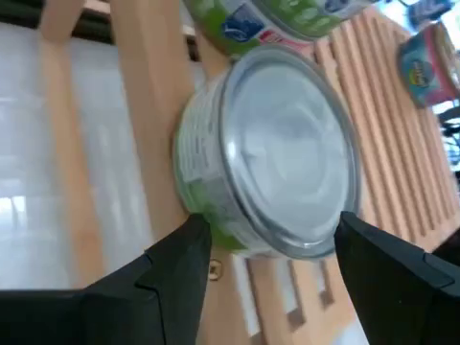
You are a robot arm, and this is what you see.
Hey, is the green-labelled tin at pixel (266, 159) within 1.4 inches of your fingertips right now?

Yes.

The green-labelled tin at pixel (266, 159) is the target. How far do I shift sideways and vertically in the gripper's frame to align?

Left by 0.1 inches and up by 0.9 inches.

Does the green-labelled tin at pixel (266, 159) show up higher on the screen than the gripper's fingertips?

Yes.

